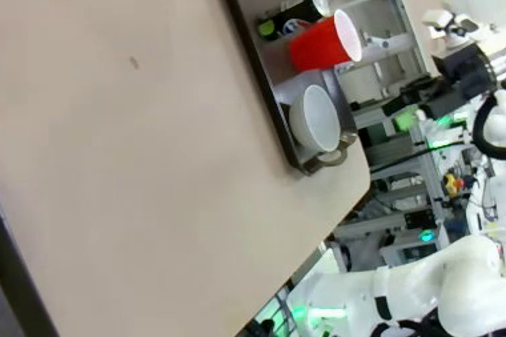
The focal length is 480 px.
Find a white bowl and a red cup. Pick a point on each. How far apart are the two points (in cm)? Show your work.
White bowl: pixel (313, 119), depth ≈ 86.1 cm
Red cup: pixel (329, 43), depth ≈ 80.2 cm
Gap across the image ≈ 12.8 cm
Depth gap = 86.1 - 80.2 = 5.9 cm
Total distance = √(gap across the image² + depth gap²) = √(12.8² + 5.9²) = 14.1 cm
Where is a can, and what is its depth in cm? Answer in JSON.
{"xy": [305, 8], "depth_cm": 76.3}
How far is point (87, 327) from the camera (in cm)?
46.4
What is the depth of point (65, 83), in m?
0.497
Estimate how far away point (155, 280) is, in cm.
57.1
